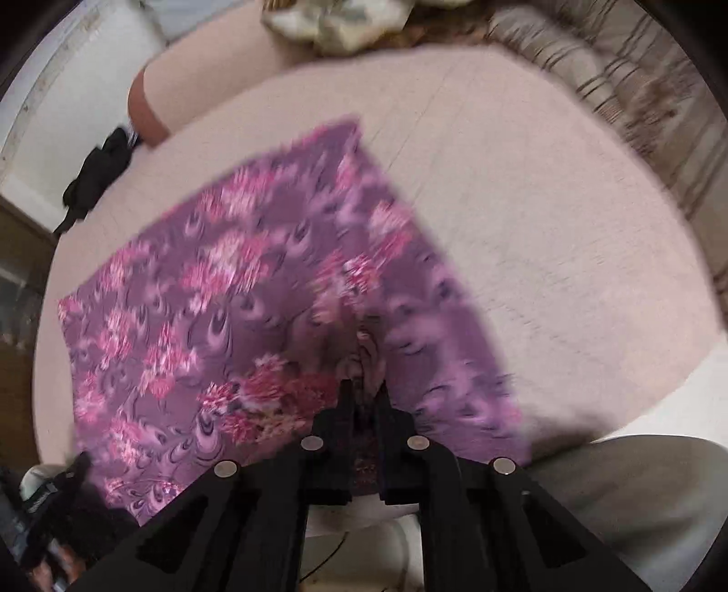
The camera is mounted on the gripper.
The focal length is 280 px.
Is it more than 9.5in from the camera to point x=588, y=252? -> No
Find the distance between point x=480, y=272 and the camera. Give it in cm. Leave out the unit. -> 14.6
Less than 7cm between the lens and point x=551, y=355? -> No
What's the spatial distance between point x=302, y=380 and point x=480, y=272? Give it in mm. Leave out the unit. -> 114
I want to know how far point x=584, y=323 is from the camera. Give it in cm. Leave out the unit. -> 12.1
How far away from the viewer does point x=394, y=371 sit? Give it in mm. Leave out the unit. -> 136
